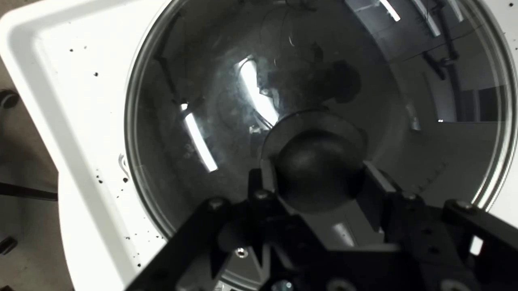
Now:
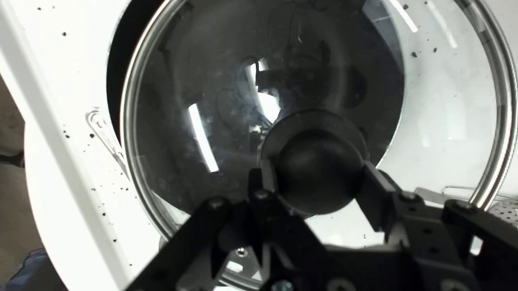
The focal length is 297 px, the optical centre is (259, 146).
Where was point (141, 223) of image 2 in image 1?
hidden
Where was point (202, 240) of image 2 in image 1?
on the gripper
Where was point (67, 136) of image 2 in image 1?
[100, 181]
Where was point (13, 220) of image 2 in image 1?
[59, 255]
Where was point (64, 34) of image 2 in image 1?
[94, 74]
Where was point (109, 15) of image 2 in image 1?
hidden
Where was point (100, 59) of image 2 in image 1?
hidden
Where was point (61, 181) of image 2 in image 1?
[94, 230]
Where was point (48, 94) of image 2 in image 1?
[80, 138]
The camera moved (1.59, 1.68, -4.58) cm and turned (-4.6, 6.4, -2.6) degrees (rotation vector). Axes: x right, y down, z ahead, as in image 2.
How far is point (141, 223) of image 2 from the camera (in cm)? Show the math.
In image 1: hidden, so can't triangulate
Estimated depth ≈ 41.7 cm
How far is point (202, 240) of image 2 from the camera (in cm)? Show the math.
In image 1: it moves with the camera, so can't triangulate
Estimated depth ≈ 9.7 cm
